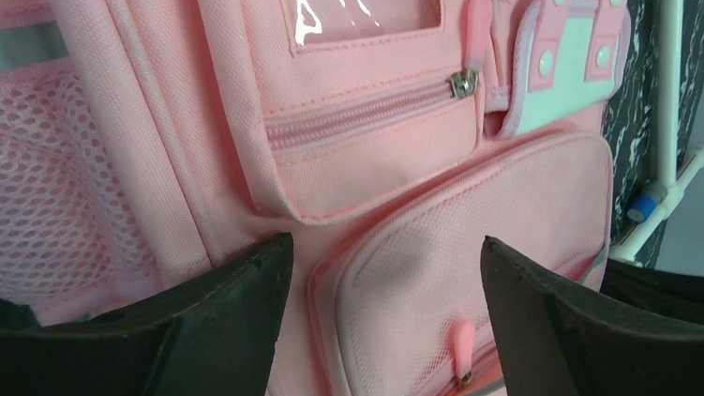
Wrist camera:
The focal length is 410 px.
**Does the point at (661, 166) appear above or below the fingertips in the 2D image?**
Above.

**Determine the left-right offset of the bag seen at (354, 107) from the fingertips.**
Left 0.9 centimeters.

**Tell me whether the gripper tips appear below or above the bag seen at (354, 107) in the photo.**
Below.

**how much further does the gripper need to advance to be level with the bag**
Roughly 2.7 centimeters.

